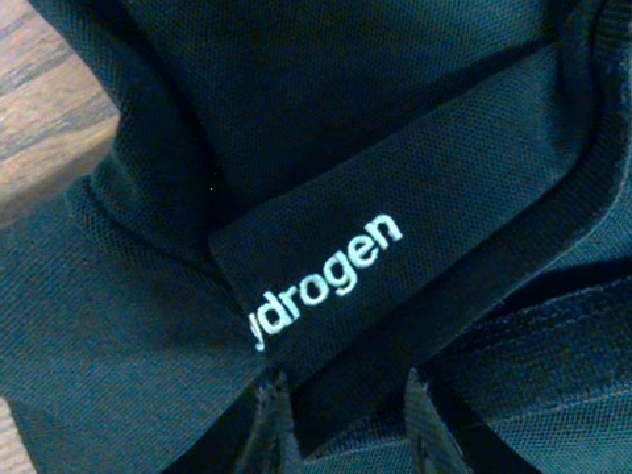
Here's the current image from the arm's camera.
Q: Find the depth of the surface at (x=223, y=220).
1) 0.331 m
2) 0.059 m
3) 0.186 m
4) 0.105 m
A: 4)
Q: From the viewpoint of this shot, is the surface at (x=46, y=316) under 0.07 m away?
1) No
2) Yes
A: 1)
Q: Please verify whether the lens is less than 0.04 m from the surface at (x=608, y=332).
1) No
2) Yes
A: 1)
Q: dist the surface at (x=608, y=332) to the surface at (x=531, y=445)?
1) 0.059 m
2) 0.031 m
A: 2)
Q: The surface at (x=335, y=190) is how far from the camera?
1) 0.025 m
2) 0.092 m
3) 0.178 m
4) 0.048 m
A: 2)
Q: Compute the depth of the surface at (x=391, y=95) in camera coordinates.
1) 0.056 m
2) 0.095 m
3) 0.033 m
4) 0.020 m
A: 2)
